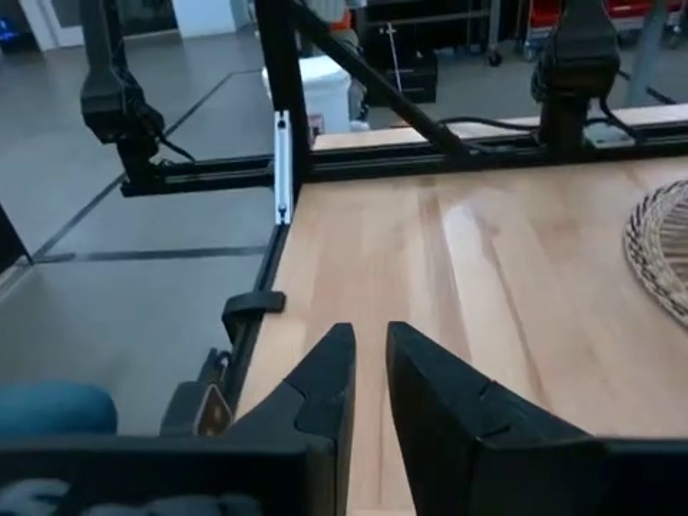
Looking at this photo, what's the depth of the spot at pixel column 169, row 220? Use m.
Roughly 2.353 m.
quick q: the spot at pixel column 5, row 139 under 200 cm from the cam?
nope
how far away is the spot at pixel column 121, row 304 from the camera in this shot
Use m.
About 1.819 m from the camera.
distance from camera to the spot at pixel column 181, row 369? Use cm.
150.2 cm or so.
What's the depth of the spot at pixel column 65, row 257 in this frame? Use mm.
2152 mm.
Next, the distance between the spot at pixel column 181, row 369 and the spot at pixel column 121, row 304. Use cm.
That's roughly 51.2 cm.
